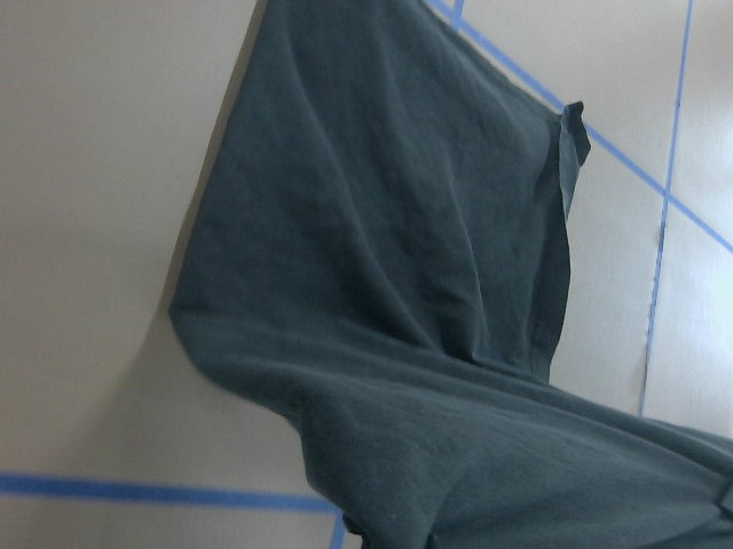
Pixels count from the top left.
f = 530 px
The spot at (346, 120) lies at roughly 38 cm from the camera.
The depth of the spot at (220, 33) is 33 cm.
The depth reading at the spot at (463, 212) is 44 cm.
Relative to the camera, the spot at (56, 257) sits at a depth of 27 cm.
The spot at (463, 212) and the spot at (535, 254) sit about 10 cm from each other.
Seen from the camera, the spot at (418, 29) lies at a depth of 41 cm.
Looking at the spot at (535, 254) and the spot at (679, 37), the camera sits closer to the spot at (535, 254).
